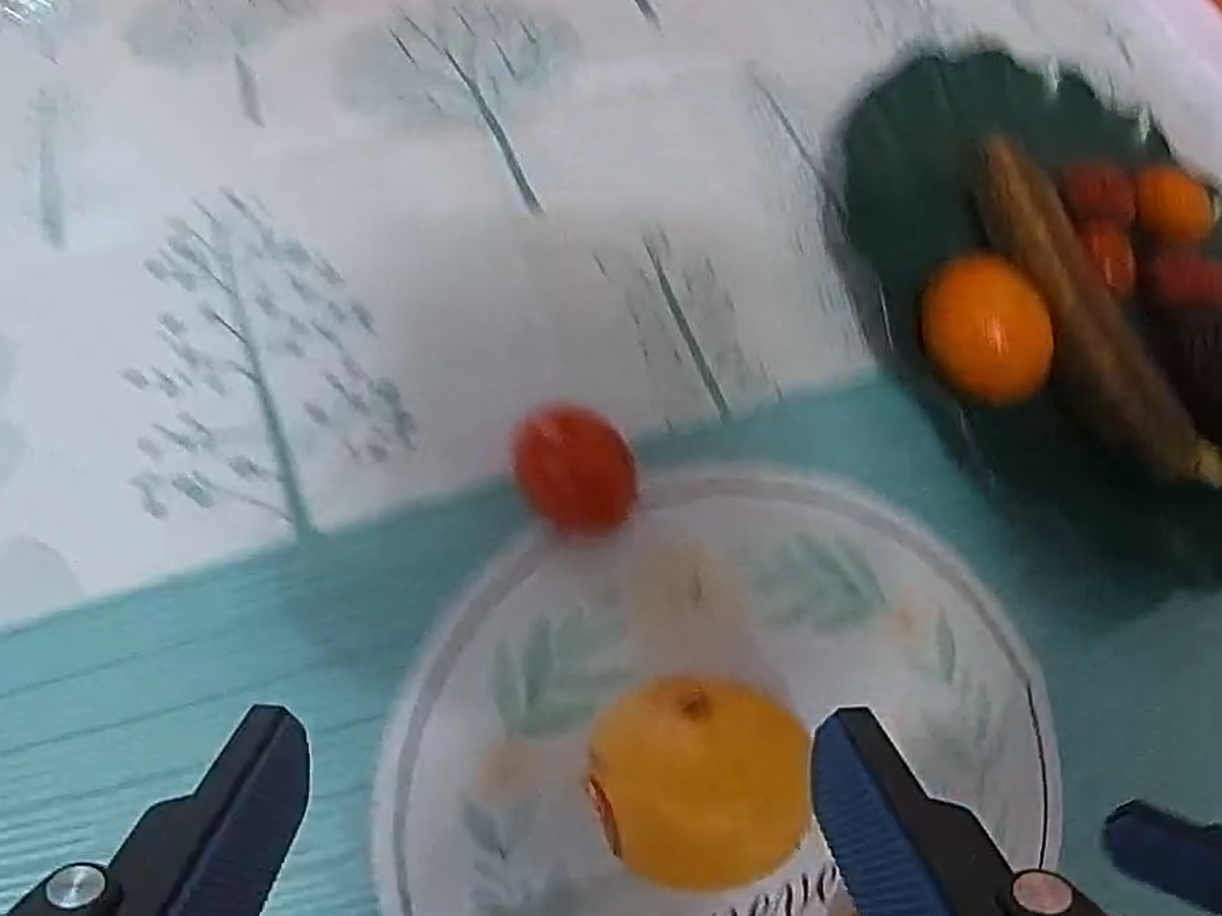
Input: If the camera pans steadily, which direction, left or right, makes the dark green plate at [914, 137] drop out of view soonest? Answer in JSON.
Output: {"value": "left"}
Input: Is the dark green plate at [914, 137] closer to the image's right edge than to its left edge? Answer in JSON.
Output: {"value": "yes"}
